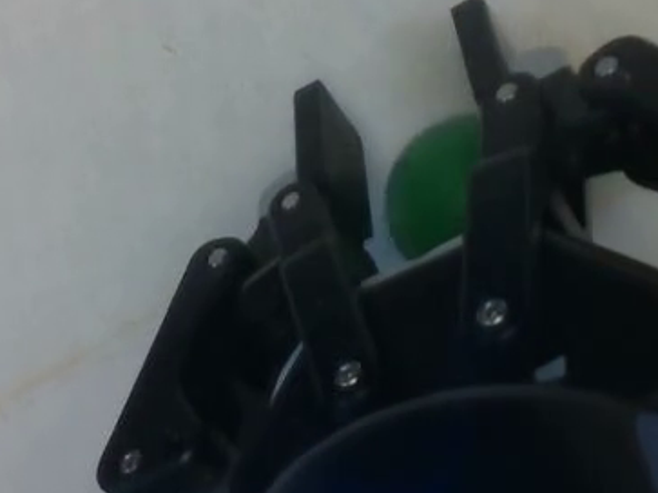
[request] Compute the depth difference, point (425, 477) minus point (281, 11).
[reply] -14.8 centimeters
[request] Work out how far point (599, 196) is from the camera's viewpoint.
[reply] 27.6 centimeters
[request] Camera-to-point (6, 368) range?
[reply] 31.9 centimeters
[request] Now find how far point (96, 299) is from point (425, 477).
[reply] 20.0 centimeters
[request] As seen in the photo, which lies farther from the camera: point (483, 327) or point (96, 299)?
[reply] point (96, 299)
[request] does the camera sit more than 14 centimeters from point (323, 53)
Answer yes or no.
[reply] yes
